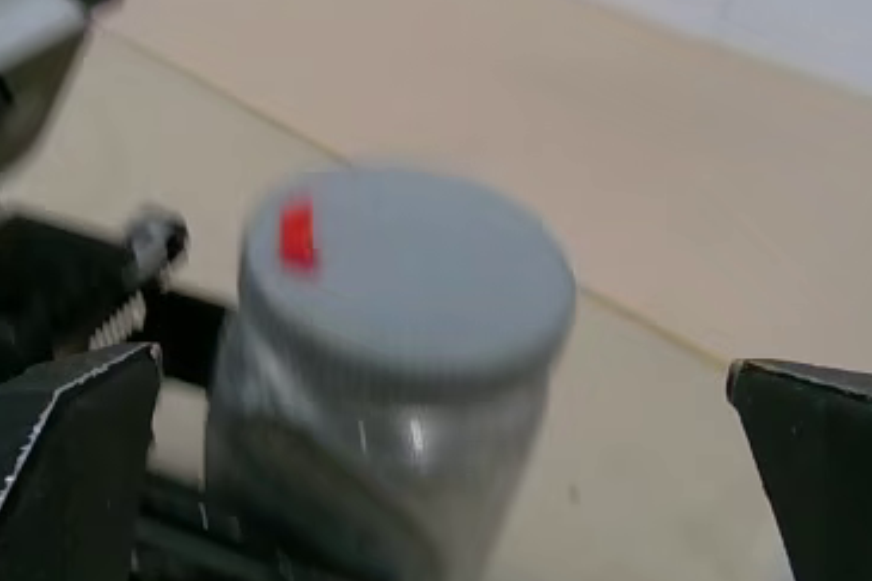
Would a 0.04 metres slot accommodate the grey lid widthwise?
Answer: No
